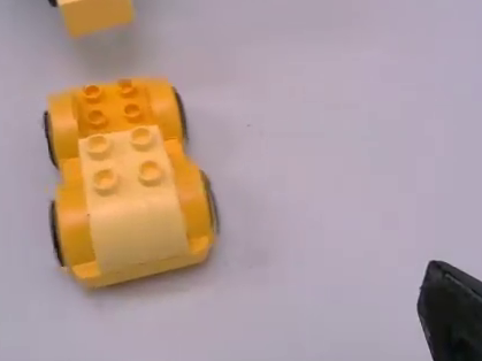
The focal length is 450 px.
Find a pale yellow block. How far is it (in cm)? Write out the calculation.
Pixel: (135, 214)
Opposite edges: (118, 132), (144, 262)
Size in the image = sqrt((144 - 118)**2 + (262 - 132)**2) = 133 px
True size ~ 4.9 cm
Distance from the camera = focal length * true size / size in the image = 450 * 4.9 / 133 = 16.6 cm
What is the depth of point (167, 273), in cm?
18.0
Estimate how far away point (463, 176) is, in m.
0.214
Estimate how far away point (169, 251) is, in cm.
15.9
